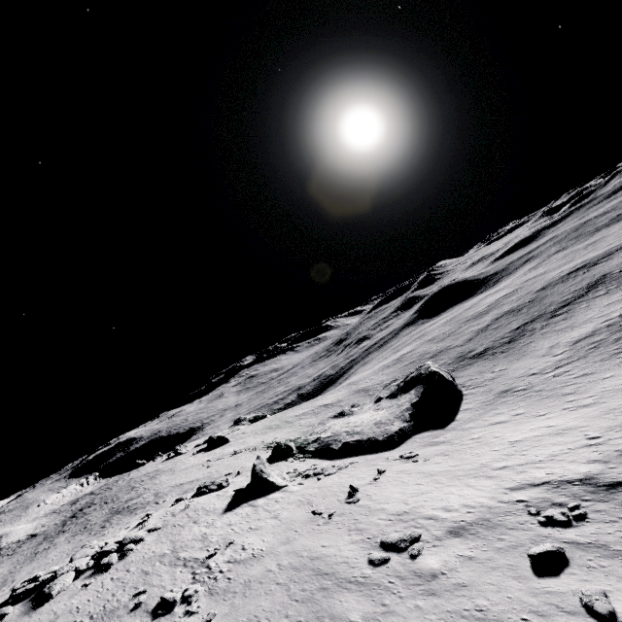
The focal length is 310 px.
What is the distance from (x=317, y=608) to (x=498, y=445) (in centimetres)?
1813

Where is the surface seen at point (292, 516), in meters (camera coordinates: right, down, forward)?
(-1.32, 14.27, 21.59)

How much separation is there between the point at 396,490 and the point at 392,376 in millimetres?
54900

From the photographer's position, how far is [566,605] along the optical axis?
1019 centimetres

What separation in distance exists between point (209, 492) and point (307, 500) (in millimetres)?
12169

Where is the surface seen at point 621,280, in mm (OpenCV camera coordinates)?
(49859, -4916, 49938)

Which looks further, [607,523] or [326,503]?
[326,503]

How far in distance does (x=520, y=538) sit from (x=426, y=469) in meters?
10.7

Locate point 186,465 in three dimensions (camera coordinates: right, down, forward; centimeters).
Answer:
(-2301, 2839, 5731)

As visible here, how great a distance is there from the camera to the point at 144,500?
42.4 meters

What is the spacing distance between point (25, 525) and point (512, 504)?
98782 mm

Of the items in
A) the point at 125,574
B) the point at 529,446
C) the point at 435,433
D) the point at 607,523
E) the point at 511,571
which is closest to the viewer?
the point at 511,571

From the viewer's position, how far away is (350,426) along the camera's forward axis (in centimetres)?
4200

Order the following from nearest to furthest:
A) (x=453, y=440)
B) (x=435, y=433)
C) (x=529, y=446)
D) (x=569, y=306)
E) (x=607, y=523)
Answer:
1. (x=607, y=523)
2. (x=529, y=446)
3. (x=453, y=440)
4. (x=435, y=433)
5. (x=569, y=306)

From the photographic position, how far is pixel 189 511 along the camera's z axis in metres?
26.3

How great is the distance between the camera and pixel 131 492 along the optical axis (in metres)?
52.0

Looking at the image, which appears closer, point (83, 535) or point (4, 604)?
point (4, 604)

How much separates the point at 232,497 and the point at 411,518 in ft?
54.9

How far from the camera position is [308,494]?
25.1m

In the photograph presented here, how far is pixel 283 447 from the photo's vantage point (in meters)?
42.2

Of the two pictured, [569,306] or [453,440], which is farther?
[569,306]

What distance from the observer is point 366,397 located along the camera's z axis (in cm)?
6625

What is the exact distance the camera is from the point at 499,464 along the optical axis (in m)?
21.1
